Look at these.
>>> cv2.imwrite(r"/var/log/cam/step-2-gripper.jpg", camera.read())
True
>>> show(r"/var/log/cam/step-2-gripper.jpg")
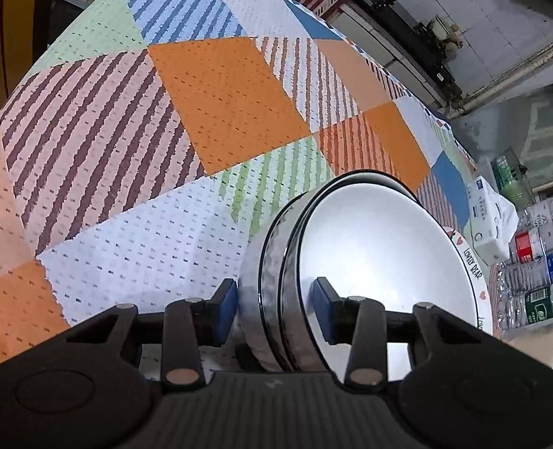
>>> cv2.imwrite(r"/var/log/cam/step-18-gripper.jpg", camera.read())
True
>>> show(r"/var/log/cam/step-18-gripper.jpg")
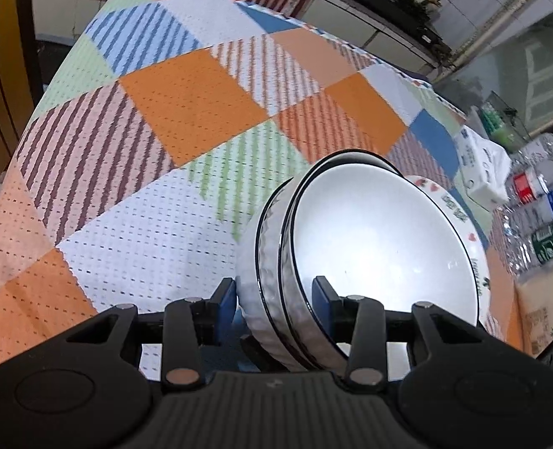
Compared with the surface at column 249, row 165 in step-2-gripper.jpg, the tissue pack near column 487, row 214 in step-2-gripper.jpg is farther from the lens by 9 inches.
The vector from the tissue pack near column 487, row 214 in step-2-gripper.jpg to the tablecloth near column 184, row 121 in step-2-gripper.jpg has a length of 20 inches.
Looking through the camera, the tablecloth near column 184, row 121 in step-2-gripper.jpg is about 8 inches away.
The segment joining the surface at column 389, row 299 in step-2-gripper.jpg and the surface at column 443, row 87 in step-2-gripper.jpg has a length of 58 inches.
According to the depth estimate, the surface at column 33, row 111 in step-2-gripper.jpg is 5 inches from the camera.
